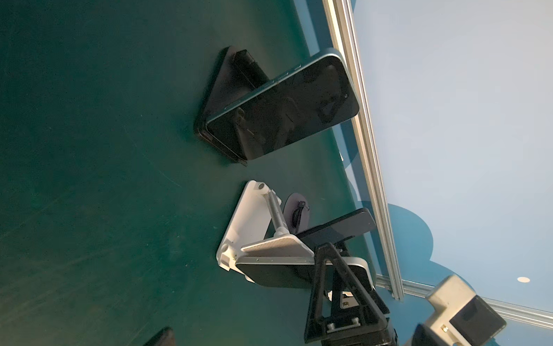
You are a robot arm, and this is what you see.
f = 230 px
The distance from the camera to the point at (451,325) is 15.9 cm.
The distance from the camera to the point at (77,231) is 18.6 cm.
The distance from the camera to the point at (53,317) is 17.1 cm.
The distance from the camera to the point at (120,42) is 21.6 cm.
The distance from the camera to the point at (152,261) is 22.6 cm.
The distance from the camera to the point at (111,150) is 20.6 cm.
